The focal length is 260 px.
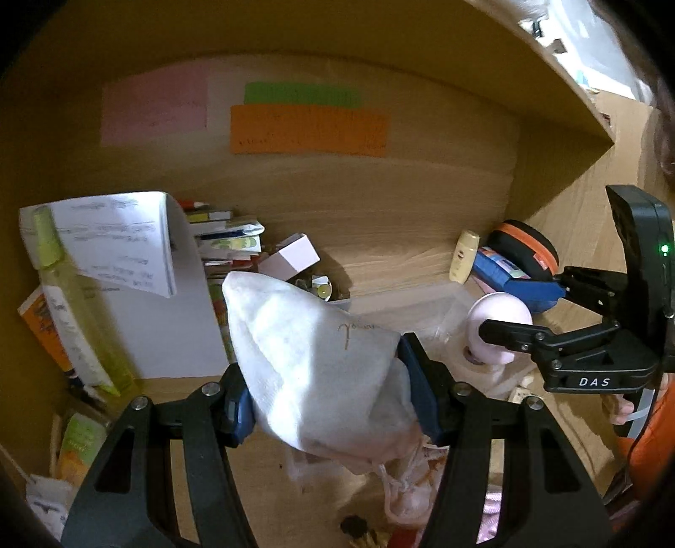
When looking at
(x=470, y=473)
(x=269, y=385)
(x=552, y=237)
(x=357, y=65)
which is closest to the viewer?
(x=470, y=473)

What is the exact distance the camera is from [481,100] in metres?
0.32

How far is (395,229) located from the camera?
395 mm

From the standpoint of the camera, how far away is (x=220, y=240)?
0.22 m

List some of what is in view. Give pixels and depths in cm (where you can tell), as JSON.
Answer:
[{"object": "open booklet", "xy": [122, 240], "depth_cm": 12.2}, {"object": "white cloth pouch", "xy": [312, 362], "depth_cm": 8.7}, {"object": "tall yellow-green bottle", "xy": [71, 304]}]

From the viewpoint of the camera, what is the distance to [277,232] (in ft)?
1.09

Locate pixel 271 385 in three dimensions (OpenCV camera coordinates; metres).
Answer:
(-0.023, 0.039, 0.082)

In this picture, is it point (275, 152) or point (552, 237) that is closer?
point (275, 152)

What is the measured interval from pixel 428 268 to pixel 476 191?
174 millimetres

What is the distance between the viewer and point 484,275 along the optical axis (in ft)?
1.34

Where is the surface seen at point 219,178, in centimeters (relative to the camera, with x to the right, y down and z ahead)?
(-14.2, -11.3, 27.2)

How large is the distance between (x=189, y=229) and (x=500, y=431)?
20.3cm

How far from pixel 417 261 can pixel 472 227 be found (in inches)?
5.41

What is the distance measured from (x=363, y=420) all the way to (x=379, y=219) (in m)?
0.33

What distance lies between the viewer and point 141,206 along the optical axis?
0.12m

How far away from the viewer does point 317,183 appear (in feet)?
1.04

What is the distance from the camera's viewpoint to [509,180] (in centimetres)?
42.2

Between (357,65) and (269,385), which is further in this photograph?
(357,65)
